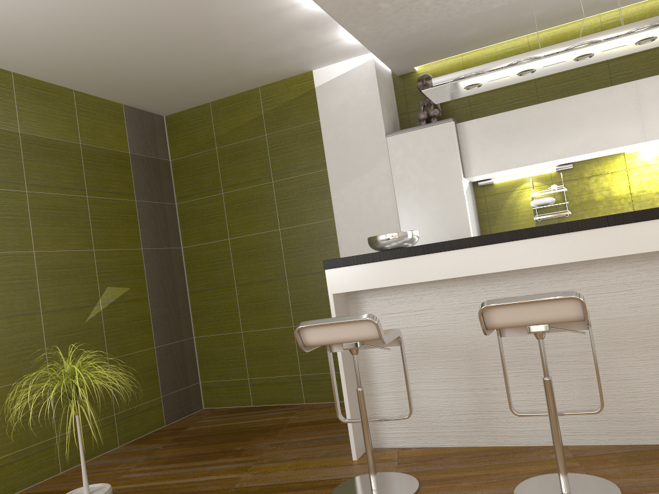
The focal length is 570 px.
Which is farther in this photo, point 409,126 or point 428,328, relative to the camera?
point 409,126

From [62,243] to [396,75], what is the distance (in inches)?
119

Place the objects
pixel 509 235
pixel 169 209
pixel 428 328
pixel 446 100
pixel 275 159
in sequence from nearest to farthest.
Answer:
pixel 509 235, pixel 428 328, pixel 446 100, pixel 275 159, pixel 169 209

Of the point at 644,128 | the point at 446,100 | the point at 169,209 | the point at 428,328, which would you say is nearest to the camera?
the point at 428,328

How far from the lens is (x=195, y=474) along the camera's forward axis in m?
3.37

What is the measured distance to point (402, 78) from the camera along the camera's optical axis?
16.2 feet

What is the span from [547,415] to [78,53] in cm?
357

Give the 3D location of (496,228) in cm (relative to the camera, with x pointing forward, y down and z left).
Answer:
(463, -15, -135)

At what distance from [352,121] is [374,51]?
1.89 feet

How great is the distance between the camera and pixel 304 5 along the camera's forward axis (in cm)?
360

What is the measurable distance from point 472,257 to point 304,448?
163 centimetres

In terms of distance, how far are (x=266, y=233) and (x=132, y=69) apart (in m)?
1.67

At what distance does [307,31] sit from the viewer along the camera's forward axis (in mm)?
3984

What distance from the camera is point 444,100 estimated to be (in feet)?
11.2

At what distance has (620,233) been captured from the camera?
8.68ft

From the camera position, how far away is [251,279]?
5.02 meters

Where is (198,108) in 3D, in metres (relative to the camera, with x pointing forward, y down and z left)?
(5.22, -1.27, 1.20)

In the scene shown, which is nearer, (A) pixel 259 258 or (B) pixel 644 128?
(B) pixel 644 128

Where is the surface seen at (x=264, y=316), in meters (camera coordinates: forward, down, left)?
(4.97, 0.61, 0.57)

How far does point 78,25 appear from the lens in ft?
11.3

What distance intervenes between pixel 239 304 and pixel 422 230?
1.78 meters

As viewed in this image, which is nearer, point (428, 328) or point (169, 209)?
point (428, 328)

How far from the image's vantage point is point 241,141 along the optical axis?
198 inches
